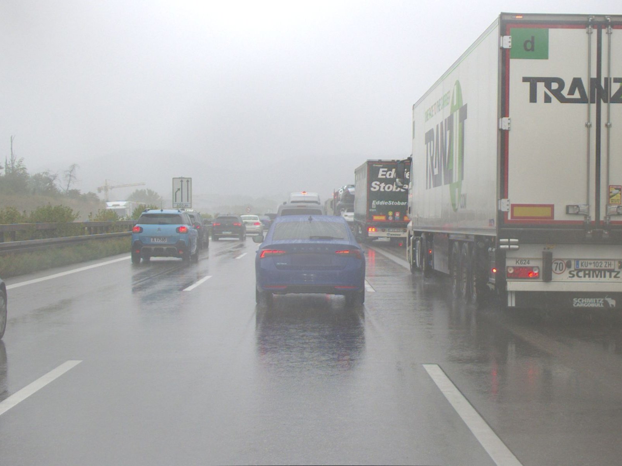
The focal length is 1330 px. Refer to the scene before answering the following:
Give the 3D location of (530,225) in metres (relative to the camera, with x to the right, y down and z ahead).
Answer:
(2.79, -0.09, 16.93)

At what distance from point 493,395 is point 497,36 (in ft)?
16.5

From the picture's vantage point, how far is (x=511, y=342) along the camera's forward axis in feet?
55.4

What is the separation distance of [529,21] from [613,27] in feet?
3.63

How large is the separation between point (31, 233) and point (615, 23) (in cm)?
2141

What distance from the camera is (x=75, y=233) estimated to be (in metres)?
39.3

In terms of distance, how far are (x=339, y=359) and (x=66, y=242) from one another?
19367 mm

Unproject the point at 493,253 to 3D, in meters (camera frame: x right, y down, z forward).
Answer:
(2.34, 0.26, 17.06)

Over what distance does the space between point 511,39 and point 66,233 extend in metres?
24.4

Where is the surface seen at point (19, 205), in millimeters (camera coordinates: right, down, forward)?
(-7616, -707, 34874)

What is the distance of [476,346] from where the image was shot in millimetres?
16923

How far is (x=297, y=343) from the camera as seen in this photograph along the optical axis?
20.3 meters

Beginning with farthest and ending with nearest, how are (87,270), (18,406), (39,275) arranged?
(87,270), (39,275), (18,406)

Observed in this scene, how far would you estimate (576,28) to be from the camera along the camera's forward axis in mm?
16887

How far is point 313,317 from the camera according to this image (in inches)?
800

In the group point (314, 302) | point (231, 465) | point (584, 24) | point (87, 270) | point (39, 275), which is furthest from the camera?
point (87, 270)

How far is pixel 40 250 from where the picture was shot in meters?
33.9

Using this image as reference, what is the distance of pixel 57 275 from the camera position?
30.5 m

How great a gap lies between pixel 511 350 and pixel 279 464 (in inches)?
365

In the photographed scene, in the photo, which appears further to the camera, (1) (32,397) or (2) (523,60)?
(2) (523,60)

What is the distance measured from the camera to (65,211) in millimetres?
39113

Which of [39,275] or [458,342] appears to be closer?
[458,342]

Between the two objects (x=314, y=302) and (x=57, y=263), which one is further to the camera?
(x=57, y=263)
